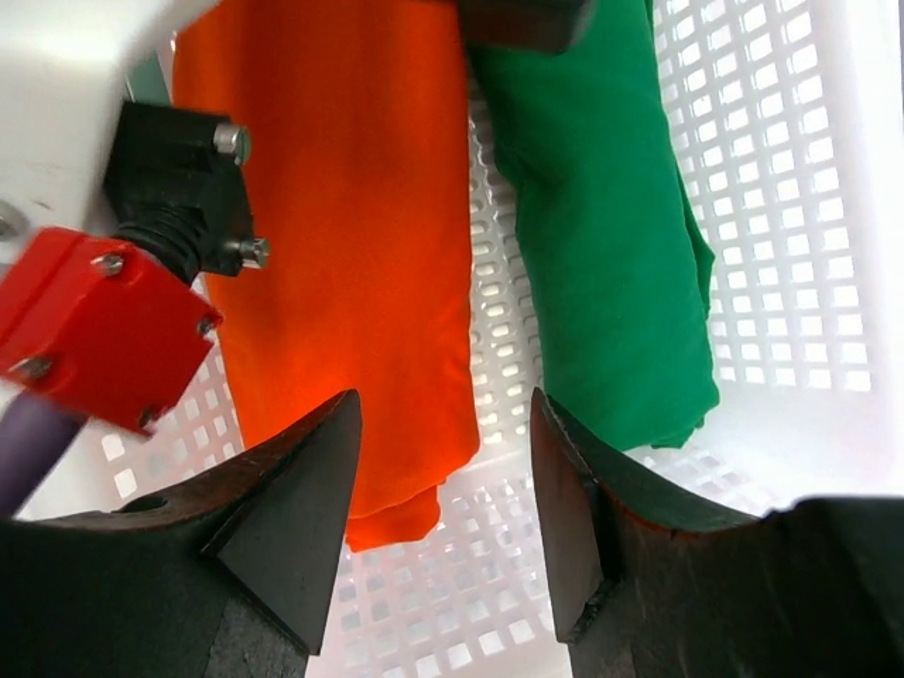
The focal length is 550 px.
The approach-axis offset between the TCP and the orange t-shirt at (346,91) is 8.9 cm.
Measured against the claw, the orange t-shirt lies left.
